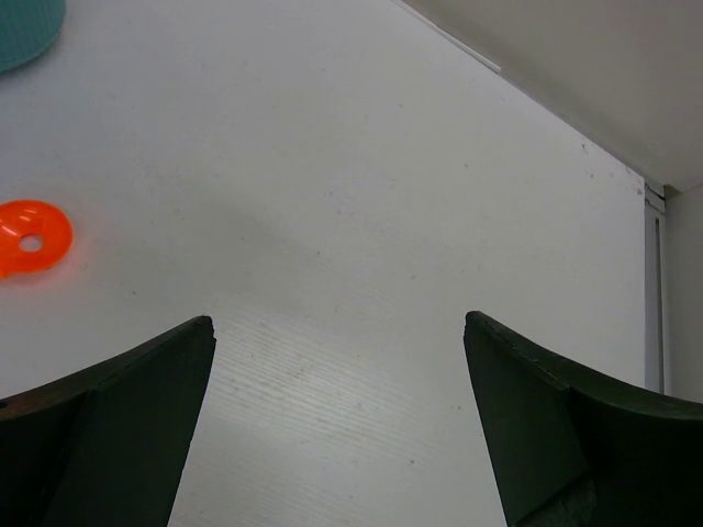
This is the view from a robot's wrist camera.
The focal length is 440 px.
**Left or right of the claw is the teal dish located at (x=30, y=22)?**
left

**Along the approach direction, how far must the gripper still advance to reach the teal dish? [mm] Just the number.**
213

